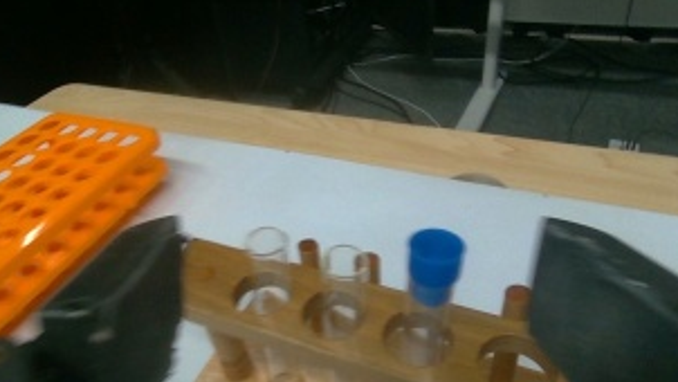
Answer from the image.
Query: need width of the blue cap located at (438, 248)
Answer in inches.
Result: 0.6
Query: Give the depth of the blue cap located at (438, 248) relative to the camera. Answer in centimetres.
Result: 13.8
